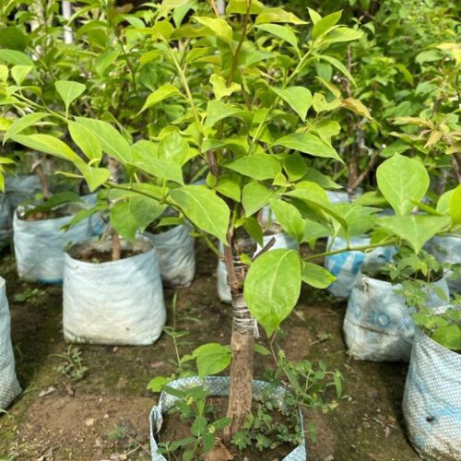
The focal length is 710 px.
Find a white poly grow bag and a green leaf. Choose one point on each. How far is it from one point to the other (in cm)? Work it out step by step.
White poly grow bag: pixel (113, 296), depth ~ 156.4 cm
Green leaf: pixel (273, 287), depth ~ 86.9 cm
Gap in the image plane ~ 31.8 cm
Depth gap = 156.4 - 86.9 = 69.5 cm
Straight-line distance = sqrt(gap in the image plane**2 + depth gap**2) = sqrt(31.8**2 + 69.5**2) = 76.4 cm
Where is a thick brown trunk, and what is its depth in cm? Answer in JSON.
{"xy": [239, 335], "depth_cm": 113.9}
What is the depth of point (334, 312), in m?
1.76
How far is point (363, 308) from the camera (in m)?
1.55
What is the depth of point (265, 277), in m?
0.88
